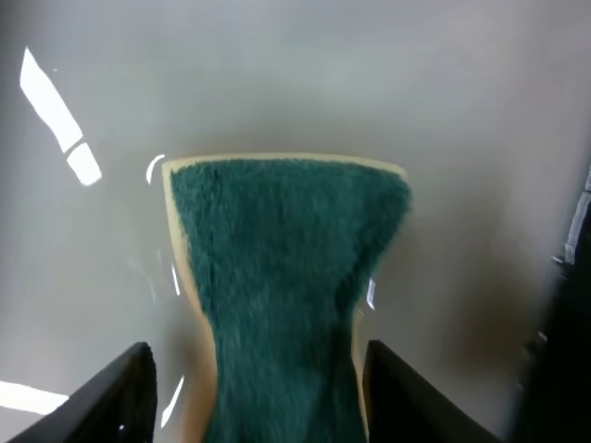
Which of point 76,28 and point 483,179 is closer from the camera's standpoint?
point 76,28

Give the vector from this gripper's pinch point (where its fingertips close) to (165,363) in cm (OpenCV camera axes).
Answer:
(-2.7, 0.6, 1.5)

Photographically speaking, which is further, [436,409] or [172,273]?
[172,273]

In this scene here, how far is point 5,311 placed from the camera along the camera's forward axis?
0.328ft

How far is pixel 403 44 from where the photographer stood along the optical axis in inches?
4.41

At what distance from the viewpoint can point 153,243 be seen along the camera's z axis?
0.346ft

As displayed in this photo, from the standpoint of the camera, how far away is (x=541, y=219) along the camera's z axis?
12.4 centimetres

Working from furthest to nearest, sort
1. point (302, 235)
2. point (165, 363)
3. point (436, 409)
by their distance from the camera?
point (165, 363) > point (302, 235) > point (436, 409)

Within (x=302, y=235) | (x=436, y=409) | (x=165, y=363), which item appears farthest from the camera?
(x=165, y=363)

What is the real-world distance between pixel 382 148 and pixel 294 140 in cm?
2.5

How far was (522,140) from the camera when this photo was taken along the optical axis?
0.121 metres

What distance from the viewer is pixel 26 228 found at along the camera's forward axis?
9.9cm

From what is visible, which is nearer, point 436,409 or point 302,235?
point 436,409

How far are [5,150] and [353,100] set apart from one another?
9.3cm

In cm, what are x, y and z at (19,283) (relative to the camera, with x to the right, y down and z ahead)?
(-7.4, 1.7, 10.0)

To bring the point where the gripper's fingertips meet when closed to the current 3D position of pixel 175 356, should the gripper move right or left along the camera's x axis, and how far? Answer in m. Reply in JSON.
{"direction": "left", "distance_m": 0.024}

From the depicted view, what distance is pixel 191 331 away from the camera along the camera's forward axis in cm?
11.0

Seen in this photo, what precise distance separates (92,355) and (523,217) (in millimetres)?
130

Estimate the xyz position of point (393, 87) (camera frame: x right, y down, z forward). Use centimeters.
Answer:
(2.7, -3.7, 11.3)

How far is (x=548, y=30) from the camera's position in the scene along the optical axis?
0.118m

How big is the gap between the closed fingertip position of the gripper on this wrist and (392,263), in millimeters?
49

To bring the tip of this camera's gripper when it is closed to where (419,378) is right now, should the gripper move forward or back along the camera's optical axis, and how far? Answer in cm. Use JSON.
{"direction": "back", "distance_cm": 1.9}

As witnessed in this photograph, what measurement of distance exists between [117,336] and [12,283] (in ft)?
0.102

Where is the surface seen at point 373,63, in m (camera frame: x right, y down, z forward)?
(0.021, -0.043, 0.111)

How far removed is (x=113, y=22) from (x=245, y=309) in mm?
79

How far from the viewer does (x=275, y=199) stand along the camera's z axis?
0.087 m

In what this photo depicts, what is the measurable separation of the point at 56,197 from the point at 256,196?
56 mm
